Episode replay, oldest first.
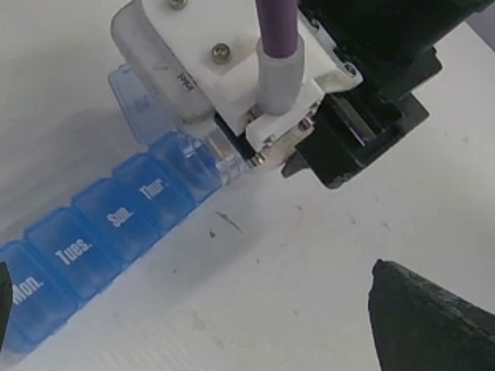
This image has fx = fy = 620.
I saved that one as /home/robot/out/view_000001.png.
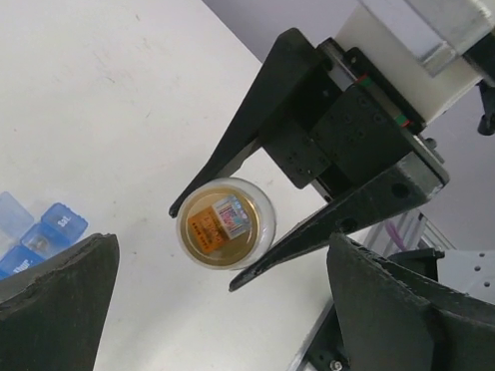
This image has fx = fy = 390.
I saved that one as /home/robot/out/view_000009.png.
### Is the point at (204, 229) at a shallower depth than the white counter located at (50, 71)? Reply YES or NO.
YES.

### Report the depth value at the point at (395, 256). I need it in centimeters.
46.1

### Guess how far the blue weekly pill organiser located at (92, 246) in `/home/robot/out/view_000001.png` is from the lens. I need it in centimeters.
25.6

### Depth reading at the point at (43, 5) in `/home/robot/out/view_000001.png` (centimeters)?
35.4

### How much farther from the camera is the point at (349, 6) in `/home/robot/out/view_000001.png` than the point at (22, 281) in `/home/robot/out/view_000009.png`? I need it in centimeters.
13.9

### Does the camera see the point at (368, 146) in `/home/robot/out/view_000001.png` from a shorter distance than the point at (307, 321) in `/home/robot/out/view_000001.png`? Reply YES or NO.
YES.

